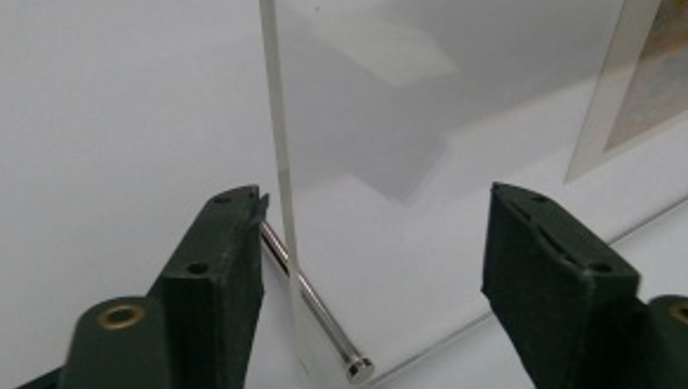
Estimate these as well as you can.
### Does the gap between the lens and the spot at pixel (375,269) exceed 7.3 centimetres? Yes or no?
Yes.

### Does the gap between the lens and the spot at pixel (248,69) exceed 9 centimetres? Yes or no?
Yes.

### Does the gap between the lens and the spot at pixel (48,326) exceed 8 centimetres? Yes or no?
Yes.

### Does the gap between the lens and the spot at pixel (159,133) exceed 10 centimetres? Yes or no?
Yes.

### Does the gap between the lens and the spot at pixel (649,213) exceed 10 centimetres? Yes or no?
Yes.

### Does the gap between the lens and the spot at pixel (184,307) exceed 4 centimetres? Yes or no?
Yes.

